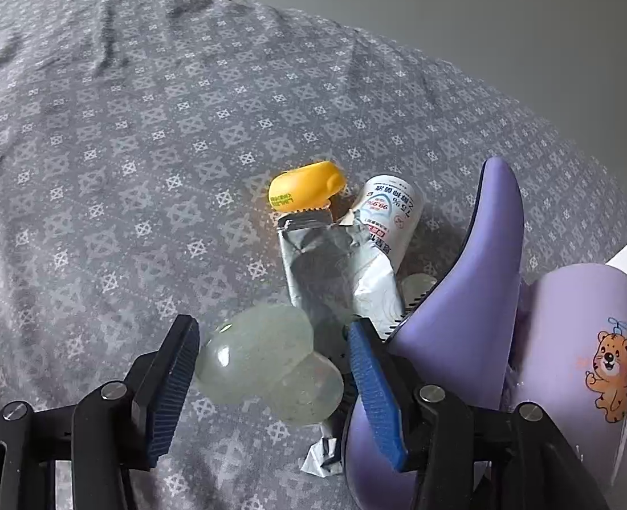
* **the spot at (343, 95) depth:** 0.32 metres
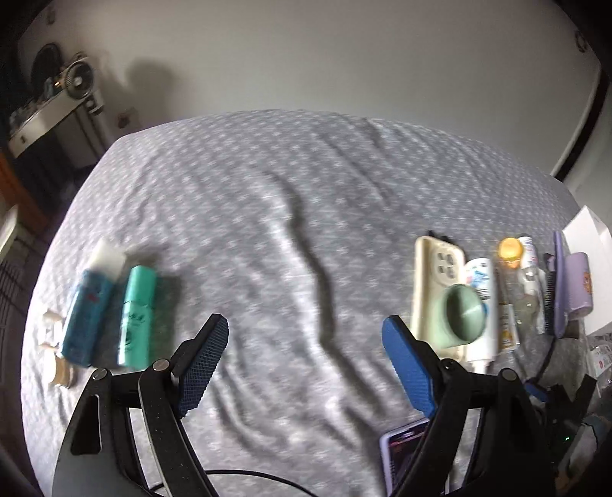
* **the spot at (342, 194) depth:** 0.33 metres
